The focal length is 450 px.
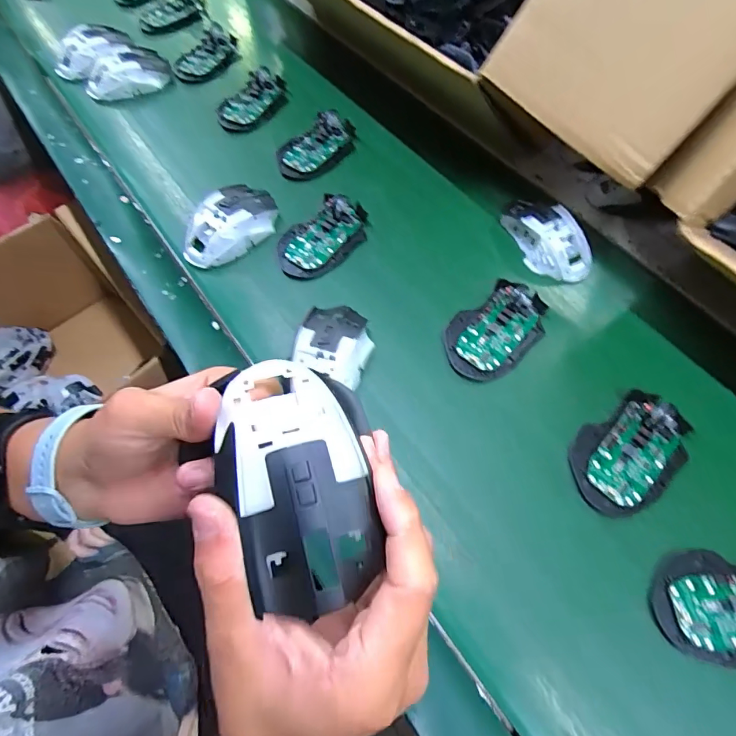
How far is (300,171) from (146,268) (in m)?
0.214

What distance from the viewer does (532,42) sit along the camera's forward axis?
38.3 centimetres

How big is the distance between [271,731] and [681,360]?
46.8 centimetres

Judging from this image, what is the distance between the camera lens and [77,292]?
81.4 cm

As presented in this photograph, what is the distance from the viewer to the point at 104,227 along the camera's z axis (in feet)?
1.691

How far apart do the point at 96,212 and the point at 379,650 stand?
57.2cm

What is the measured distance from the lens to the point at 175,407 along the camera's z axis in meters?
0.219

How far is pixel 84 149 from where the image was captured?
57.6cm

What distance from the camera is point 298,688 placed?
16.8cm

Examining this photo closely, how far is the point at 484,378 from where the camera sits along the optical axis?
1.381 ft

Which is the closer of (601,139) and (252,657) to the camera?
(252,657)

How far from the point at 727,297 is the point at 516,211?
231 mm

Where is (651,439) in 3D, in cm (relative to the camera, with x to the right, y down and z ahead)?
(24.2, 6.1, 38.5)

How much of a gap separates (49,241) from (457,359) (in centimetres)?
73.4

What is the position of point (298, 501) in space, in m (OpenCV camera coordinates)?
(-0.027, 0.052, 0.174)

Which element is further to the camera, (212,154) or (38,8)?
(38,8)

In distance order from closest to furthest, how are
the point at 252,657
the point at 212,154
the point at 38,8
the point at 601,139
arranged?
the point at 252,657
the point at 601,139
the point at 212,154
the point at 38,8

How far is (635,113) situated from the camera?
1.275ft

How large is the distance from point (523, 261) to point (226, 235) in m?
0.320

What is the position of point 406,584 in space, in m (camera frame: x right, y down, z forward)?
(0.014, 0.079, 0.164)

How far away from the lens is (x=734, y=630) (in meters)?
0.320

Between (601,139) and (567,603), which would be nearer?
(567,603)

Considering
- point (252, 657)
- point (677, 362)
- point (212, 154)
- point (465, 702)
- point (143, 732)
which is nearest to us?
point (252, 657)
